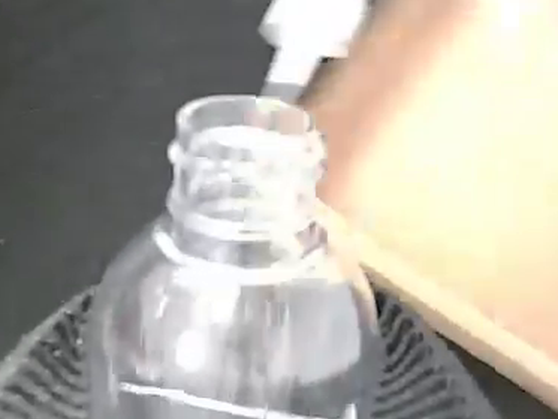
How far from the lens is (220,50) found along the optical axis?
24.1 centimetres

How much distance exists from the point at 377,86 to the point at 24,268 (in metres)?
0.141

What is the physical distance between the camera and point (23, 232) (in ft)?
0.758

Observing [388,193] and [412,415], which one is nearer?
[412,415]

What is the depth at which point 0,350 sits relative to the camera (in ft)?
0.752

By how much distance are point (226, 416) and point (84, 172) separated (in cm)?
15.6

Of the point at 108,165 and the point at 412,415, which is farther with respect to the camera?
the point at 108,165

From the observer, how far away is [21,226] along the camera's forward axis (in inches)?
9.10

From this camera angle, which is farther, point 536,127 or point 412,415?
point 536,127

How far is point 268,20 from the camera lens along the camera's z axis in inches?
9.60

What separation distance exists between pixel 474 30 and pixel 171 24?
4.40 inches

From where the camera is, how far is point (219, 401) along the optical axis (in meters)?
0.096

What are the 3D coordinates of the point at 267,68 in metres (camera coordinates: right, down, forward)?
(-0.004, -0.051, 0.243)

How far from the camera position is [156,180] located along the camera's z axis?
0.237m

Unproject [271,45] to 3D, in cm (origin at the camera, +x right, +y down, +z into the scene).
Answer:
(-0.3, -5.9, 24.4)

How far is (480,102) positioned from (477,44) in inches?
0.86

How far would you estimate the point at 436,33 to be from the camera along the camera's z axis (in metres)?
0.253

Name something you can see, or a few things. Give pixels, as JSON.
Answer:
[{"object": "uncapped bottle", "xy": [240, 222]}]
